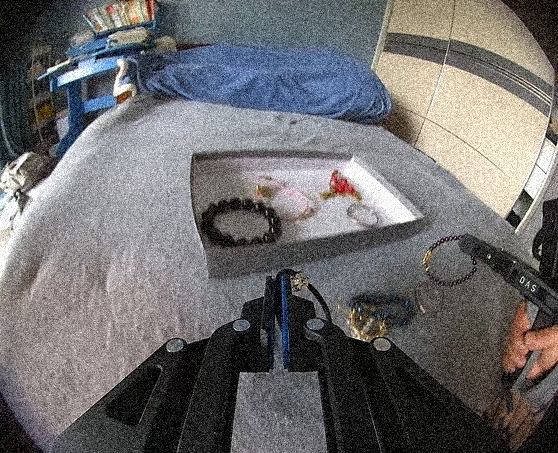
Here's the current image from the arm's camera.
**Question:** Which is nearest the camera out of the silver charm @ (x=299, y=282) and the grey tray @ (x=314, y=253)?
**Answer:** It looks like the silver charm is nearer.

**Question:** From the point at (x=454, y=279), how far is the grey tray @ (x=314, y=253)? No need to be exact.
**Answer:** Just about 0.23 m.

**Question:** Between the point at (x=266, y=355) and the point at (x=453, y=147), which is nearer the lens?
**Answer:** The point at (x=266, y=355), it seems.

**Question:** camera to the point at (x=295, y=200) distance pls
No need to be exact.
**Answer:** It's roughly 0.29 m from the lens.

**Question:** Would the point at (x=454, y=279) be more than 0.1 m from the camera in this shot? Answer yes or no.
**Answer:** Yes.

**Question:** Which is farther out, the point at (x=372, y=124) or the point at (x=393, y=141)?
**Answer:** The point at (x=372, y=124) is farther.

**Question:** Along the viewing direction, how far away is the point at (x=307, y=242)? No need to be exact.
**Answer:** 0.18 m.

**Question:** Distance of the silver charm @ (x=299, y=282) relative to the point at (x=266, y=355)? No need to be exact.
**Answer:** Approximately 0.07 m.

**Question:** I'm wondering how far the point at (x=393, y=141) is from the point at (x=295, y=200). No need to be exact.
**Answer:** Just about 0.80 m.

